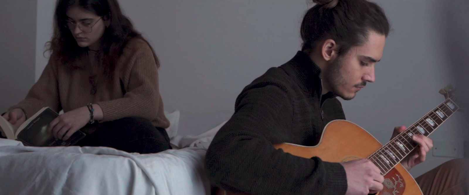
Would you say the white pillow at 172,122 or the eyeglasses at 81,25 is farther from the camera?
The white pillow.

Which would the camera see as farther away: the dark book cover at 42,134 or the guitar neck at 405,136?
The dark book cover.

Range to the brown knit sweater at 107,93? Use meters.
Approx. 2.63 m.

checking depth order, the dark trousers at 127,136 or the point at 35,94 nearer the camera?
The dark trousers at 127,136.

Estimate how far the white pillow at 172,122 lies from the dark book cover at 42,134 in the physical scene. Use meters.
Approx. 0.84 m.

Compute the depth of the point at 107,13 in camera coordinates. Use meters.
Approx. 2.68 m.

